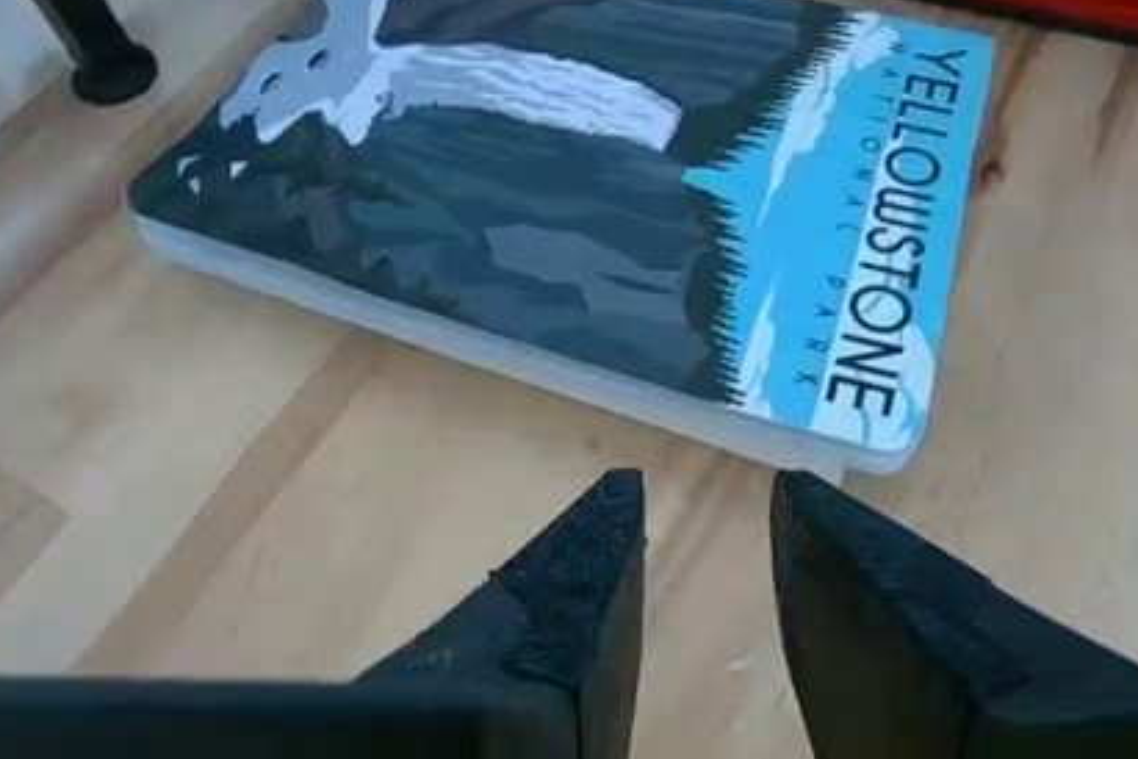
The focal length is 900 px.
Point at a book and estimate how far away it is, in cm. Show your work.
Position in the image: (602, 170)
Endpoints: (206, 116), (953, 263)
Span in the image = sqrt((953 - 206)^2 + (263 - 116)^2) = 761 px
Physical span: about 21.2 cm
Depth = focal length * physical span / span in the image = 900 * 21.2 / 761 = 25.1 cm
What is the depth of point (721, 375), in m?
0.214
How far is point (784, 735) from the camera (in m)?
0.199
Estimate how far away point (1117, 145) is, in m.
0.285
